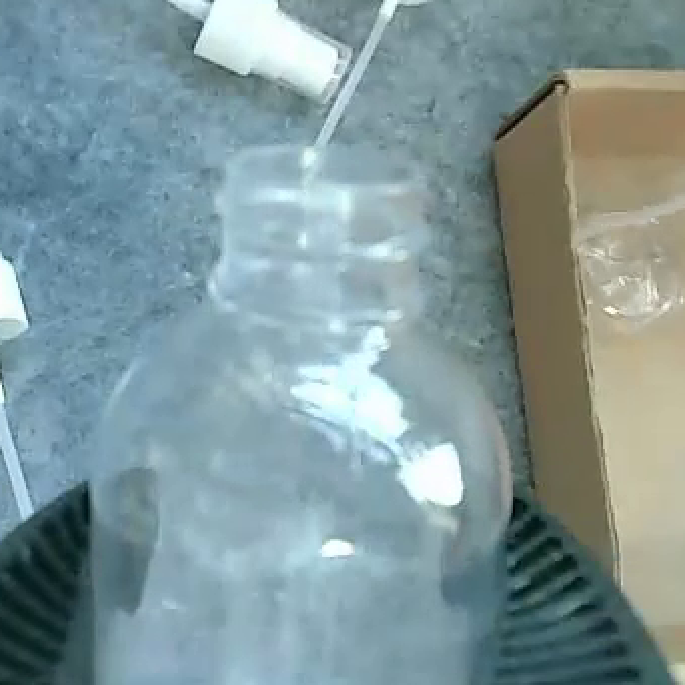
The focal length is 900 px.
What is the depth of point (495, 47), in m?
0.285
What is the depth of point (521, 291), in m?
0.255
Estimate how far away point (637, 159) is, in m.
0.279
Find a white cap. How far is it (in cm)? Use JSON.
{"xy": [251, 39], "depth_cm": 24.9}
